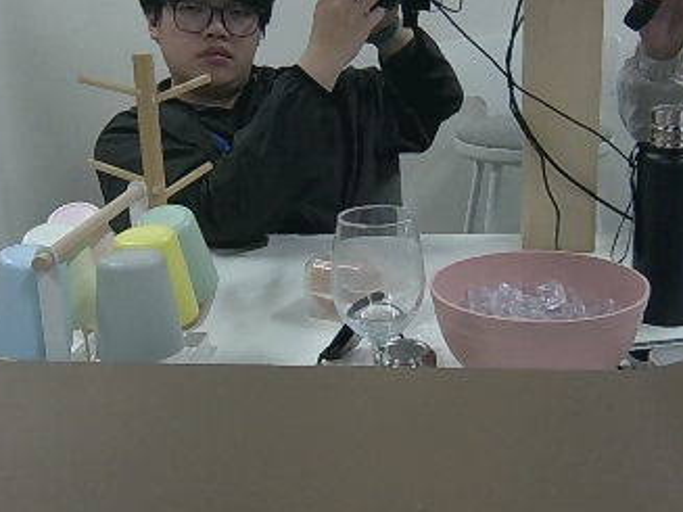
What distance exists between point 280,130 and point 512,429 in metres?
0.778

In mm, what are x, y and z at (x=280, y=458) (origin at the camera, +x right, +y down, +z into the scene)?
(-37, 124, 592)

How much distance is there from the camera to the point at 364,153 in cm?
152.8

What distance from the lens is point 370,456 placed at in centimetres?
59.0

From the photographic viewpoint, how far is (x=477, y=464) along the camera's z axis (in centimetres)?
57.6

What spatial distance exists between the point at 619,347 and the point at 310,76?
2.107 feet

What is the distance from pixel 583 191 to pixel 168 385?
2.344 feet

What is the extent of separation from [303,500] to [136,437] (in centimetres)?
13.8

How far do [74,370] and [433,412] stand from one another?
27.9 centimetres

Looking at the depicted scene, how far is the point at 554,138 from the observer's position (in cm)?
122.9

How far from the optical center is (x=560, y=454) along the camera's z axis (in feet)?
1.907

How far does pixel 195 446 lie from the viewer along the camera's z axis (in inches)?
24.06

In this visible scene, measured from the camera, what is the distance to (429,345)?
872mm

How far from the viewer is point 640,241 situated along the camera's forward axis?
1017 millimetres

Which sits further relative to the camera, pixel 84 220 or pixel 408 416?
pixel 84 220

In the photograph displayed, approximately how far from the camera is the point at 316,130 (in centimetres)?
134.0

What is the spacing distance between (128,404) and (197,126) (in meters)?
0.841

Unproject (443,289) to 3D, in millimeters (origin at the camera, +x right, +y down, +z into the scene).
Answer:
(97, 32, 921)

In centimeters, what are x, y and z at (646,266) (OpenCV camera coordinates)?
(31.8, 1.1, 101.7)
